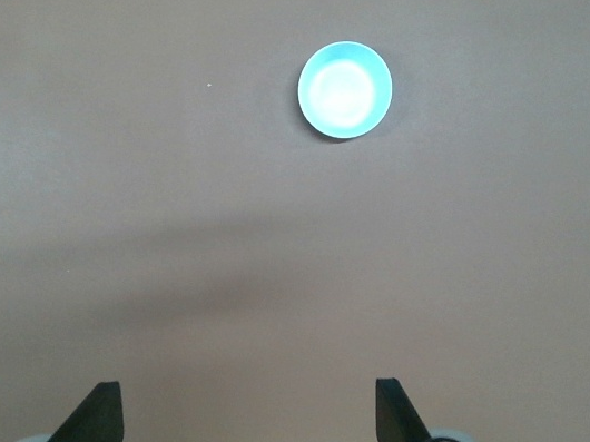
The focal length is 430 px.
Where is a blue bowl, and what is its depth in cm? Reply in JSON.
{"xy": [345, 88], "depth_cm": 58.5}
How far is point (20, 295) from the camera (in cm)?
66.4
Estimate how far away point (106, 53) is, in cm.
59.2
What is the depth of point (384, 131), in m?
0.598
